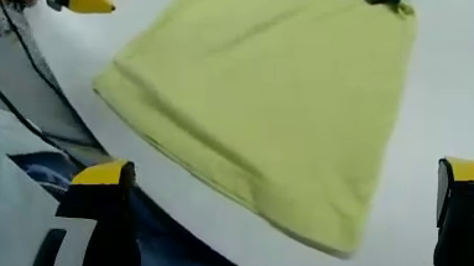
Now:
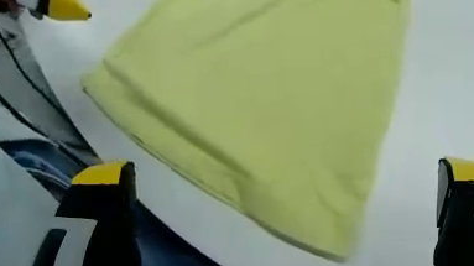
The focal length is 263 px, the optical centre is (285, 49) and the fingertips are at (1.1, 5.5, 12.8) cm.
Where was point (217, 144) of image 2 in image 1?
[231, 146]
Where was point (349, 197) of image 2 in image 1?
[355, 198]
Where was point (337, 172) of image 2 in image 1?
[345, 176]
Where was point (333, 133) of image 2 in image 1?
[341, 139]
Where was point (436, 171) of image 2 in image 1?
[436, 171]
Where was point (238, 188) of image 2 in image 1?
[251, 189]
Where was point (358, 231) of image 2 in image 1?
[362, 230]
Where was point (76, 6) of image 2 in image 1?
out of view
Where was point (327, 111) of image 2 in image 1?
[336, 119]
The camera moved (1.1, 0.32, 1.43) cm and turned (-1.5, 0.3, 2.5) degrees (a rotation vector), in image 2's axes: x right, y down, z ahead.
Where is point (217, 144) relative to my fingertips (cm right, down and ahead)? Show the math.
Match in image 1: (231, 146)
Lens distortion: too large to triangulate
Depth by eye: about 18.9 cm
Right of the camera: about -5.3 cm
Down from the camera: about 7.3 cm
Offset = (right, down, depth) - fingertips = (-5.3, 7.3, 18.9) - (1.1, 5.5, 12.8) = (-6.4, 1.8, 6.1) cm
Would the fingertips close on that exact spot? no
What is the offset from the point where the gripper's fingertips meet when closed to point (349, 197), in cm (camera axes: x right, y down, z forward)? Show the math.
Match in image 1: (355, 198)
Lens distortion: too large to triangulate
Depth by eye: about 14.2 cm
Right of the camera: about 4.0 cm
Down from the camera: about 9.3 cm
Offset = (right, down, depth) - fingertips = (4.0, 9.3, 14.2) - (1.1, 5.5, 12.8) = (2.9, 3.8, 1.4) cm
Would the fingertips close on that exact spot? no
